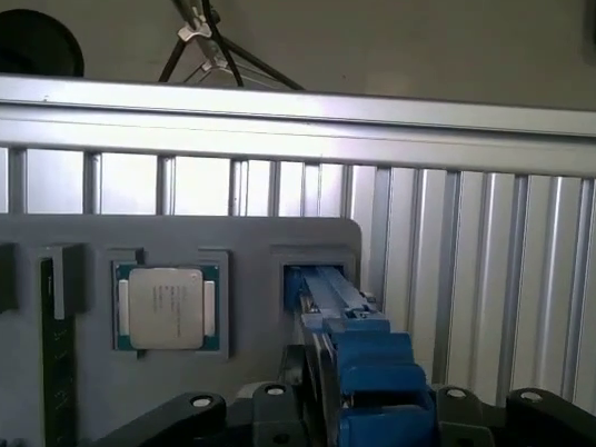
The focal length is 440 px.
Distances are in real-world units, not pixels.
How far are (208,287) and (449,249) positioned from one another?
14.0 cm

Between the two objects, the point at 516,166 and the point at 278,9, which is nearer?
the point at 516,166

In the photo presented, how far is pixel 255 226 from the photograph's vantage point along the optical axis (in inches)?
9.56

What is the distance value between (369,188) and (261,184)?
62mm

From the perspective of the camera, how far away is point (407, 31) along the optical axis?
1.07m

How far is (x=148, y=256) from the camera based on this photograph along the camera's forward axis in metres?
0.24

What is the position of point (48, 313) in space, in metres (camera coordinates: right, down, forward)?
(-0.125, 0.045, 0.220)

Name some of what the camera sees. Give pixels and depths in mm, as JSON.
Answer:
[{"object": "square silver chip", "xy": [166, 306], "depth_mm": 230}, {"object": "fixture tray", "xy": [244, 247], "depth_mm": 242}, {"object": "memory stick", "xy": [58, 393], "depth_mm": 226}, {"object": "disk", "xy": [371, 404], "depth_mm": 103}]

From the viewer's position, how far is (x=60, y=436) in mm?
227

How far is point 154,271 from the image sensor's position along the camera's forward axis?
0.23 meters

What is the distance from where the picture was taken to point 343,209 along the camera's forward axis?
0.25 m

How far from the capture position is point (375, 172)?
9.99 inches

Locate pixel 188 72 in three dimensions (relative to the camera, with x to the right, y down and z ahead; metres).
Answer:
(-0.239, -0.329, 0.967)

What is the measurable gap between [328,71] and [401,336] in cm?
101.9

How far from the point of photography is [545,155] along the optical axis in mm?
259

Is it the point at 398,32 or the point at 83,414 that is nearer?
the point at 83,414

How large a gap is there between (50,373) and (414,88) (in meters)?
1.02

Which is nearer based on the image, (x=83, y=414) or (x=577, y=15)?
(x=83, y=414)
